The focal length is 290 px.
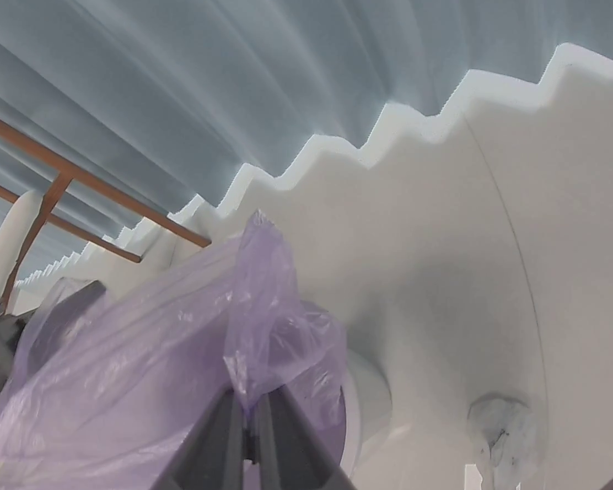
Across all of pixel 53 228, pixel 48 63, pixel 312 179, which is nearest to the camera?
pixel 48 63

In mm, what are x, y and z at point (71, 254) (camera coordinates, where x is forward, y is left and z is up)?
(1186, 1218, -63)

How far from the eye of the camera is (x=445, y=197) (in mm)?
444

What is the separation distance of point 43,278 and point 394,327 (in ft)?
6.98

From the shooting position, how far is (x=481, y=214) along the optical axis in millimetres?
400

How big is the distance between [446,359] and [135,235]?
3.267ft

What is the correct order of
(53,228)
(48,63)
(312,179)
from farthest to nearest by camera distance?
1. (53,228)
2. (312,179)
3. (48,63)

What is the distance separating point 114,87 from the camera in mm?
421

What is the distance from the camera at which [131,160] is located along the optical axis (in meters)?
0.63

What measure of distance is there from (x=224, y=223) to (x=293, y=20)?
0.49 meters

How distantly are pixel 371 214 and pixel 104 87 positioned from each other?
55.3cm

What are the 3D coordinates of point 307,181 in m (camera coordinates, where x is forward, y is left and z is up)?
(0.619, -0.005, 0.139)

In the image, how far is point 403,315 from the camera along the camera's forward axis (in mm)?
397

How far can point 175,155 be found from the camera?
0.58 meters

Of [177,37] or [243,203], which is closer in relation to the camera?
[177,37]

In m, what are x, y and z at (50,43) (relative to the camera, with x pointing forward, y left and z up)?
(0.298, 0.423, 0.352)

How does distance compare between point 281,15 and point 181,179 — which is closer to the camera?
point 281,15

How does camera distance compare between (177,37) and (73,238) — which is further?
(73,238)

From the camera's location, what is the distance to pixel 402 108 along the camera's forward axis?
55.0 cm

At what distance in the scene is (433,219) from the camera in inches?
17.30

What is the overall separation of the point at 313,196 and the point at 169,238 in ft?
1.58

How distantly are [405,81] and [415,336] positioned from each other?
446mm

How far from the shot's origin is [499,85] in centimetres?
45.5
